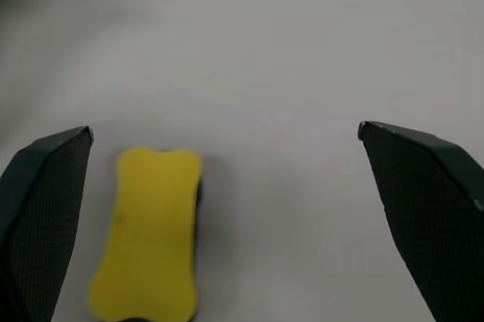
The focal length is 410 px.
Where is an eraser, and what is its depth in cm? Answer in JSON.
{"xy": [150, 245], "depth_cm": 14.9}
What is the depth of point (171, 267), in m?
0.146
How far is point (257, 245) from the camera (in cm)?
15.7
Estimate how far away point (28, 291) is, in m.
0.063
